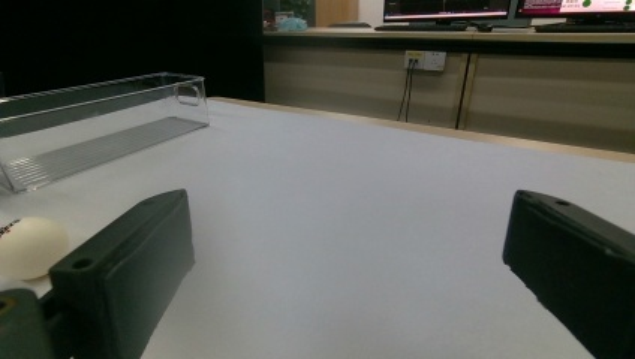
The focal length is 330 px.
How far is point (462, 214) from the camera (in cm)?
27.2
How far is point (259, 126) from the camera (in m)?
0.491
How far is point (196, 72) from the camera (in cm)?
110.2
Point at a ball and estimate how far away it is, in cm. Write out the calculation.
Location: (29, 247)
Edge pixels: (35, 217), (35, 278)
Span in the image = 278 - 217 = 61 px
True span: about 3.8 cm
Depth = focal length * true span / span in the image = 330 * 3.8 / 61 = 20.6 cm
